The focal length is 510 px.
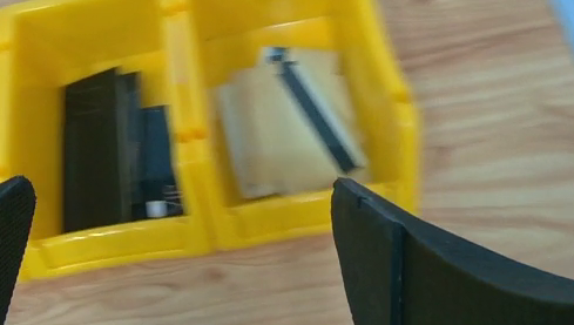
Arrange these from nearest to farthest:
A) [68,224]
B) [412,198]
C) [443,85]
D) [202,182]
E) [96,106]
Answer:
[202,182] < [412,198] < [68,224] < [96,106] < [443,85]

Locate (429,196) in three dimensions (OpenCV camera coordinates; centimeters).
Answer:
(8.8, 2.1, 34.5)

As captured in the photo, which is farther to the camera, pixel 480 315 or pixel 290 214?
pixel 290 214

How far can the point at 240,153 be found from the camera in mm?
343

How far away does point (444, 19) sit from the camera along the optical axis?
1.279ft

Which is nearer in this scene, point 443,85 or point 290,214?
point 290,214

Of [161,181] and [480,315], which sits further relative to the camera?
[161,181]

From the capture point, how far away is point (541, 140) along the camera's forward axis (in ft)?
1.169

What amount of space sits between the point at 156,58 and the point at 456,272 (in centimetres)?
33.0

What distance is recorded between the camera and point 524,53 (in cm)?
37.8

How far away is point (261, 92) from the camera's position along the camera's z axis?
0.361 metres

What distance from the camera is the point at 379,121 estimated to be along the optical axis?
1.008 feet

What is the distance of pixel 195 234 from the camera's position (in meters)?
0.295

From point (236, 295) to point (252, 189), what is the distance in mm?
67

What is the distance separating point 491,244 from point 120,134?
24.7 centimetres

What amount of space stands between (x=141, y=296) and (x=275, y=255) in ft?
0.298

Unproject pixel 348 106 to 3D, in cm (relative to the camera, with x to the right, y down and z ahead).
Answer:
(4.0, -3.9, 35.5)

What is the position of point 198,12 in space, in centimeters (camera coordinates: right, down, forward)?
(-6.2, -10.5, 34.2)

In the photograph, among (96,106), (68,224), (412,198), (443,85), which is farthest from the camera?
(443,85)

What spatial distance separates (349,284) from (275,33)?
27.4cm

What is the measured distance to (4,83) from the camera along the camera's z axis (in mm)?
295

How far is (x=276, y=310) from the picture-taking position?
1.053 feet

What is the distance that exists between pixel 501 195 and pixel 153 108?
237 millimetres
